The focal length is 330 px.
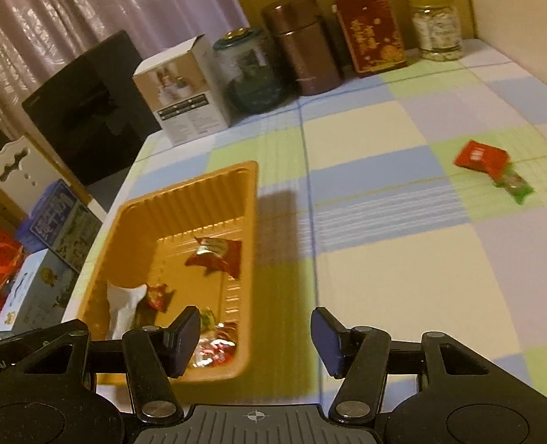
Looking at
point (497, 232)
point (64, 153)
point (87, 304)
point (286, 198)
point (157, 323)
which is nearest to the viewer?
point (497, 232)

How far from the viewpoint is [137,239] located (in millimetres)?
437

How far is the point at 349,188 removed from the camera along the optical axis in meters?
0.404

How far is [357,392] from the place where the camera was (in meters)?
0.062

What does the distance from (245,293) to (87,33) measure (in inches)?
65.00

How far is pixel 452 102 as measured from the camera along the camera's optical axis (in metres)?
0.450

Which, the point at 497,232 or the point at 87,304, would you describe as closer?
the point at 497,232

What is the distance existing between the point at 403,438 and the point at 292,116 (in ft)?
1.936

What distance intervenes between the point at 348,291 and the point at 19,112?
2.174 meters

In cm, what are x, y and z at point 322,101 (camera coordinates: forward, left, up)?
(58.8, -9.4, 22.6)

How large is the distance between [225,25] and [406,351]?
1.549 meters

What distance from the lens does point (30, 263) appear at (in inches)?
29.47

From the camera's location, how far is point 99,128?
2.769 feet

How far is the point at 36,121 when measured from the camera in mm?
799

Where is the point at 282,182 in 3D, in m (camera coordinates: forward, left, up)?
(0.465, -0.012, 0.056)

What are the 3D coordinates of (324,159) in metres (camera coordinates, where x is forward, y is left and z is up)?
(0.463, -0.073, 0.089)

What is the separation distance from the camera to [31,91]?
1.426 metres

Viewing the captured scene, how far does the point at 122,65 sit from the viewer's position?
0.835 meters

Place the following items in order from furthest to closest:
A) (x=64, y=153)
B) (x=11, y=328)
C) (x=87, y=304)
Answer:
(x=64, y=153) > (x=11, y=328) > (x=87, y=304)

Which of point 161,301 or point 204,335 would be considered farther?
point 161,301

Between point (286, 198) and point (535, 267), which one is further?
point (286, 198)

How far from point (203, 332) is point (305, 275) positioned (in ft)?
0.395

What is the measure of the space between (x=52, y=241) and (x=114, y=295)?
0.626 m
